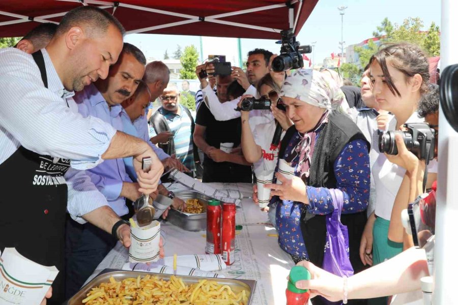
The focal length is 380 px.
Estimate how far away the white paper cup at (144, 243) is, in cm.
140.6
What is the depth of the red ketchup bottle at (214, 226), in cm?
173.4
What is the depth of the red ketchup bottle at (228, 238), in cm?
168.9
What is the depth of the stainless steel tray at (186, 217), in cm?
216.6
